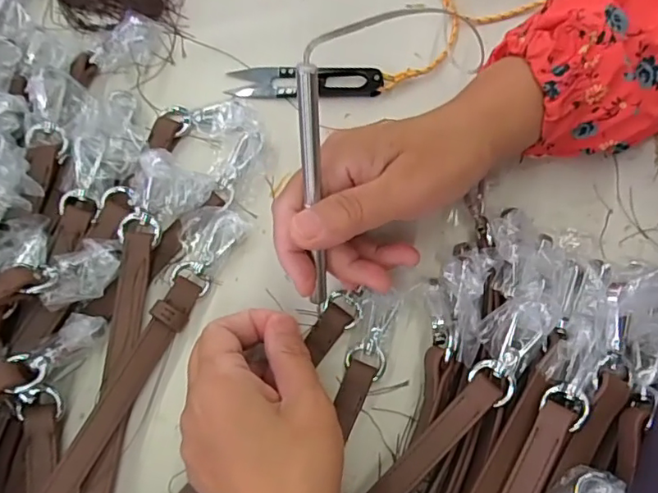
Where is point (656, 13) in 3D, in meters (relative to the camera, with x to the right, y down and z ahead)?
(0.171, -0.121, 0.275)

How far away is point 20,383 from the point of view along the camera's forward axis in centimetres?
27.5

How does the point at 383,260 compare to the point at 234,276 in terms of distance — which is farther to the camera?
the point at 234,276

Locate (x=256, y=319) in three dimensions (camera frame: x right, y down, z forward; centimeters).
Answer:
(-3.8, 4.0, 29.0)

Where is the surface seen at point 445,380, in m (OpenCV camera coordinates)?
(0.061, 0.070, 0.271)

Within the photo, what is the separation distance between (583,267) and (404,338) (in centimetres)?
10.6

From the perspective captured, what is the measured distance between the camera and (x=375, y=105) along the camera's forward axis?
0.357 m

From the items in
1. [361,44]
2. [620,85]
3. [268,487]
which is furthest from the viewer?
[361,44]

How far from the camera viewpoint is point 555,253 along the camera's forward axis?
11.61 inches

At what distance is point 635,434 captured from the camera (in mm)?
234

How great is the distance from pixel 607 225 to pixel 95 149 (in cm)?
31.2

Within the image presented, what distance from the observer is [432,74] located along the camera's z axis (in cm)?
35.5

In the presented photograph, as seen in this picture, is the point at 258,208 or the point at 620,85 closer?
the point at 620,85

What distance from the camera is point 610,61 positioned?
10.55 inches

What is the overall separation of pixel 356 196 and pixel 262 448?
0.121 meters

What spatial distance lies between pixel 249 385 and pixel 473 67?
0.766 feet

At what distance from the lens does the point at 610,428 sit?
24.8cm

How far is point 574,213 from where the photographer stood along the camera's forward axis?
12.62 inches

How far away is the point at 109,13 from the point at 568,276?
347mm

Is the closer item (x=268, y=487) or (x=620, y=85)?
(x=268, y=487)

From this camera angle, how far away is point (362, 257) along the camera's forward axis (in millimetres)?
292

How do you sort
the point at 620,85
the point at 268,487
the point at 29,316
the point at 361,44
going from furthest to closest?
the point at 361,44 → the point at 29,316 → the point at 620,85 → the point at 268,487

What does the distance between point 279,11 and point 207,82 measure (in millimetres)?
72
